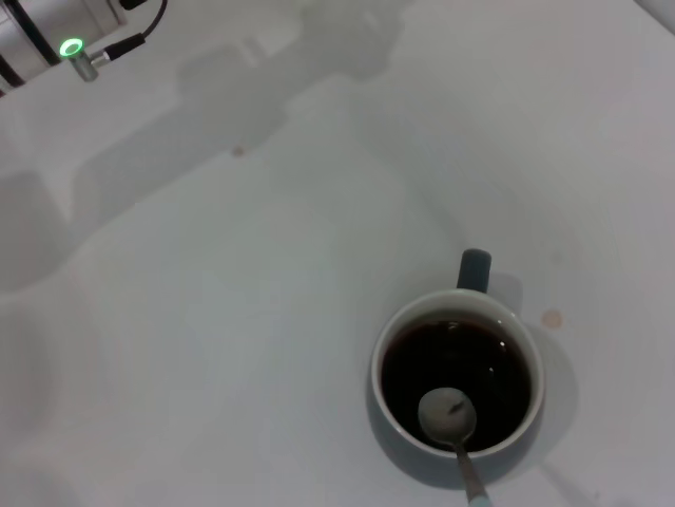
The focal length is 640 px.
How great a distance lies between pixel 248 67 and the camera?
50.5 cm

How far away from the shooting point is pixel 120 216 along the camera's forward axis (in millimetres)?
456

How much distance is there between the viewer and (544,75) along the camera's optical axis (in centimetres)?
47.2

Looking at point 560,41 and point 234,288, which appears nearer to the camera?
point 234,288

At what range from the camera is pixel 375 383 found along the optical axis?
0.300m

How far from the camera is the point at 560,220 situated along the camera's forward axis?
0.420 m

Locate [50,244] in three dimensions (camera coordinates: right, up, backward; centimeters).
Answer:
(-20.6, 0.7, -45.2)

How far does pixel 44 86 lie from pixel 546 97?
1.279 feet

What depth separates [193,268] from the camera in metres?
0.432

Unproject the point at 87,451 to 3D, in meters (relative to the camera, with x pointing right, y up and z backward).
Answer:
(-0.154, -0.118, -0.386)

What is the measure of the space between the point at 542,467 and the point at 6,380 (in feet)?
1.087

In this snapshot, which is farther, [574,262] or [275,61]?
[275,61]

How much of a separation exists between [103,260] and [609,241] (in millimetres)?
336

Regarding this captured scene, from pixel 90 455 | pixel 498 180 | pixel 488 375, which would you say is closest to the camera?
pixel 488 375

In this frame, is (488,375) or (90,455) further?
(90,455)

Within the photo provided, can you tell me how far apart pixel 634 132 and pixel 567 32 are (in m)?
0.100

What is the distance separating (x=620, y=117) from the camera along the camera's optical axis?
1.474 ft

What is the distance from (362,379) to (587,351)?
0.135 metres

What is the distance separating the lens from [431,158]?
45.1 centimetres

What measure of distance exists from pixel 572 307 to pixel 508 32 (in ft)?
0.744

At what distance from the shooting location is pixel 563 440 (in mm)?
361

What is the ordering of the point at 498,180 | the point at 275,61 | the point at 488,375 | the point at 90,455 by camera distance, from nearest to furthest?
the point at 488,375 → the point at 90,455 → the point at 498,180 → the point at 275,61

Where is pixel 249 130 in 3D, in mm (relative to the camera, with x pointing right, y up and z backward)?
(-71, 93, -478)
